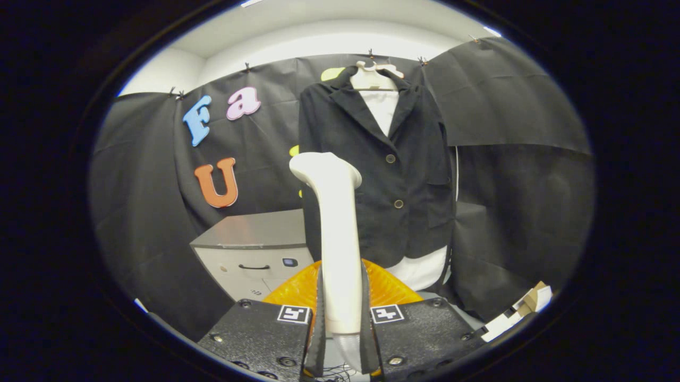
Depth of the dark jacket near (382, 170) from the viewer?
about 40.5 centimeters
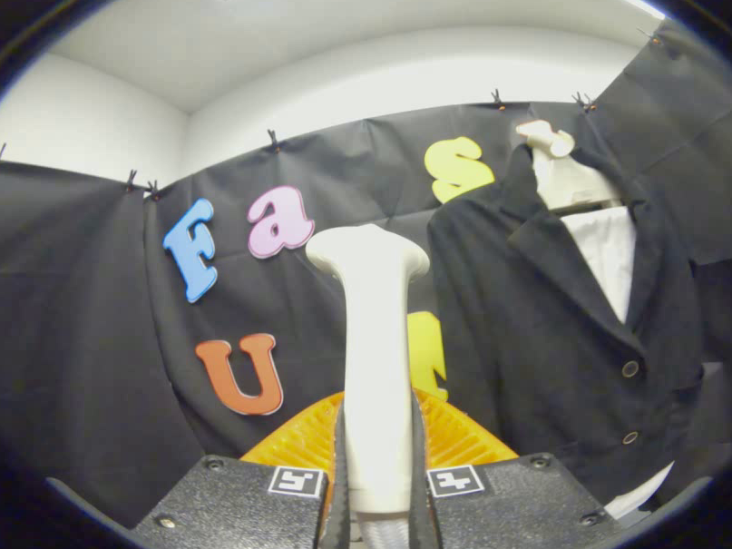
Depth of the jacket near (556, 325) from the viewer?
about 25.5 centimeters
